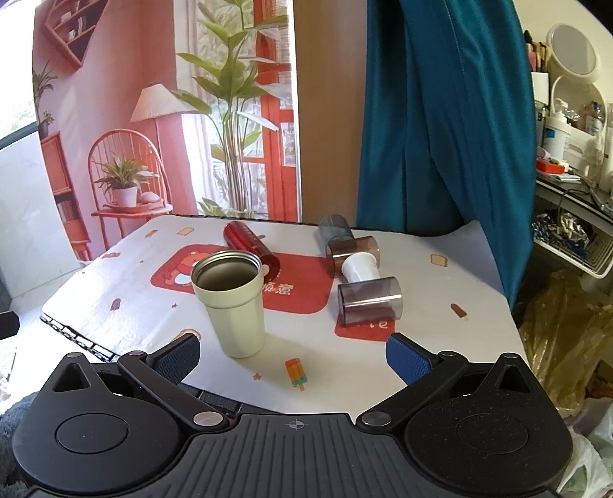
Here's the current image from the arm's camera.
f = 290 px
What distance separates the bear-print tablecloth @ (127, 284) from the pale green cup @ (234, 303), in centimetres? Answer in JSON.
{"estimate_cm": 36.7}
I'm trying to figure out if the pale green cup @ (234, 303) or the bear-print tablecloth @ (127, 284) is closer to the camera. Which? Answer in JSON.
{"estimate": "pale green cup"}
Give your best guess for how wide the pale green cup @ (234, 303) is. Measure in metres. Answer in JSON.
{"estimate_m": 0.075}
